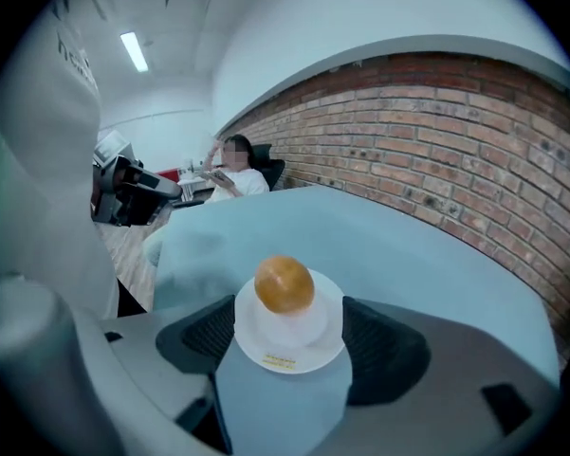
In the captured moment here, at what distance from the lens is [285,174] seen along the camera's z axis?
1.166m

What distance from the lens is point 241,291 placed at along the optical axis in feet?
0.658

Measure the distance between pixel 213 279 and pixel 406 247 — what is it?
0.443m

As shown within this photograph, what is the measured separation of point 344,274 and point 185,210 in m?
0.567

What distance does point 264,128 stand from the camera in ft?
4.084

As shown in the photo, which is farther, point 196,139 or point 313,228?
point 196,139

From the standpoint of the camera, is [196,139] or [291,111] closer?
[291,111]

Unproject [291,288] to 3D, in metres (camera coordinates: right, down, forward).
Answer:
(0.007, 0.062, 0.139)

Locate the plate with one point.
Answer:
(287, 362)

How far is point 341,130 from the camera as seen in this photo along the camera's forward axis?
63.4 cm

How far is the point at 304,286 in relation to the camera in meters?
0.145

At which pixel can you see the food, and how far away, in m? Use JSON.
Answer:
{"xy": [284, 284], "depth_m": 0.140}

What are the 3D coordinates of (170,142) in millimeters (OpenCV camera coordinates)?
(-2433, -1803, 2294)

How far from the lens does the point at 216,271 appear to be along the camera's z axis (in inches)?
9.50

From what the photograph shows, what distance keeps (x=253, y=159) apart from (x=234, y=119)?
1.363 meters

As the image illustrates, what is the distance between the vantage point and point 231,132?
2108 mm

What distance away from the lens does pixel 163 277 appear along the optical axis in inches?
8.48

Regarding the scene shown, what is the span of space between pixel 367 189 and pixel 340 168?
0.643 feet
